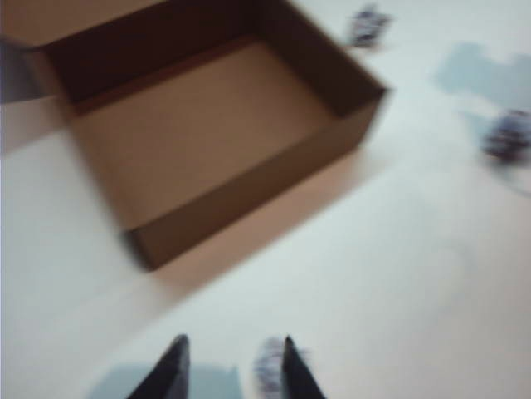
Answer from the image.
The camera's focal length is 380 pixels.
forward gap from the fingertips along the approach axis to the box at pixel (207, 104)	28.1 cm
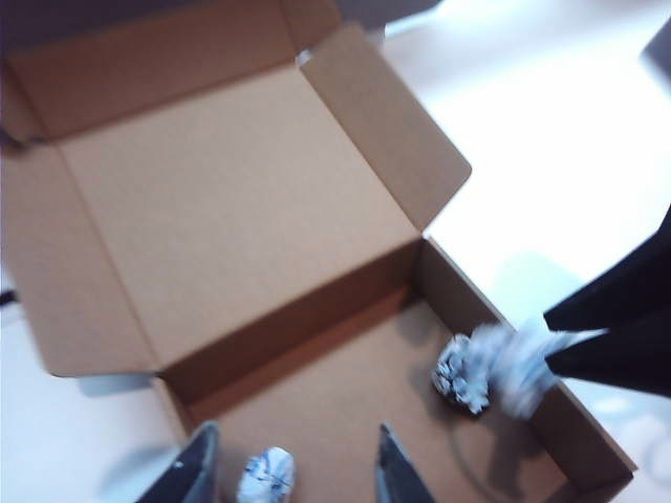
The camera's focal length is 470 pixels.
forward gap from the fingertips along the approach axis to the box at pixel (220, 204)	24.0 cm
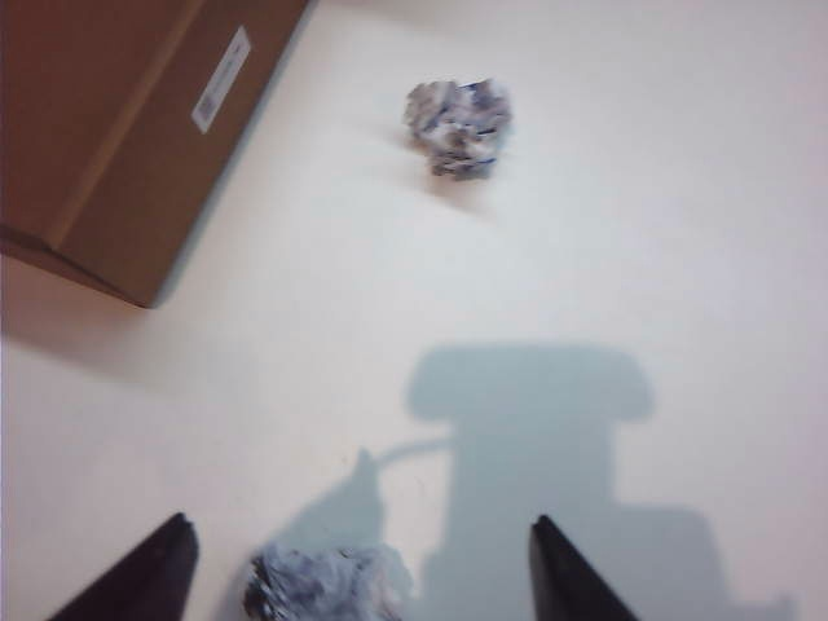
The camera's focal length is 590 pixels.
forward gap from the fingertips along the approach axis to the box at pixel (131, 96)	12.8 cm
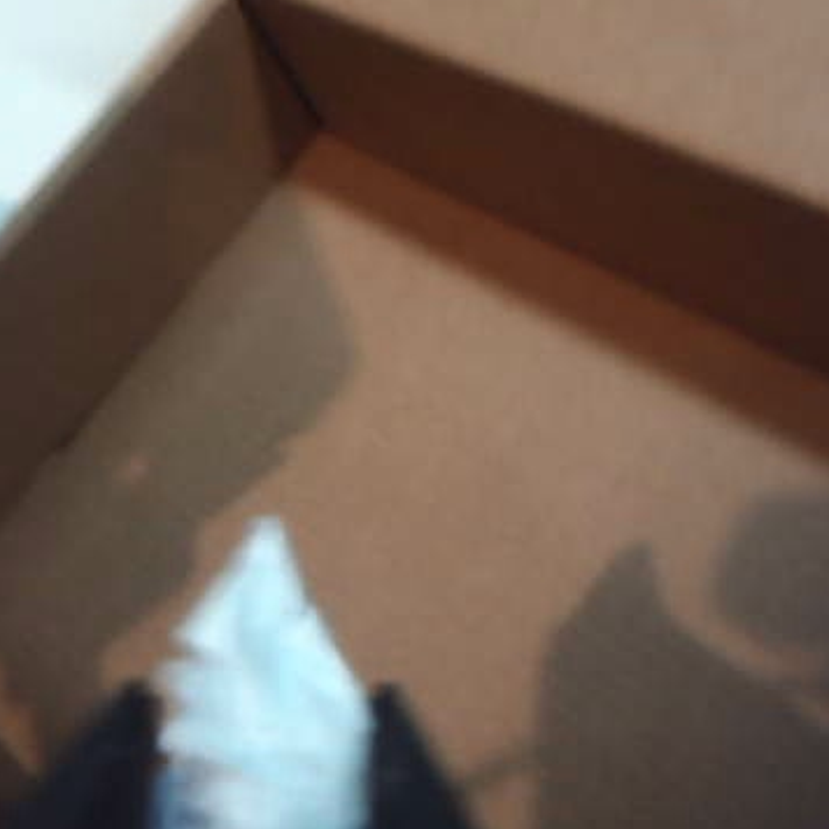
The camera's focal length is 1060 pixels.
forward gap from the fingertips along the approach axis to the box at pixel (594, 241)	15.5 cm
